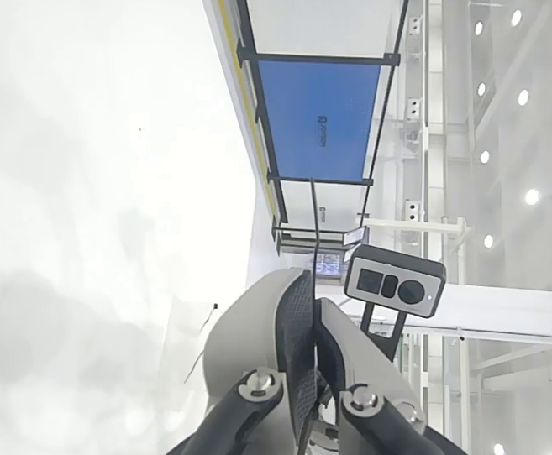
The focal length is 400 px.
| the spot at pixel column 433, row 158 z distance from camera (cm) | 498.1 |
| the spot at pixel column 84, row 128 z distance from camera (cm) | 28.9 |
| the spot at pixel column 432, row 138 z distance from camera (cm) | 502.4 |
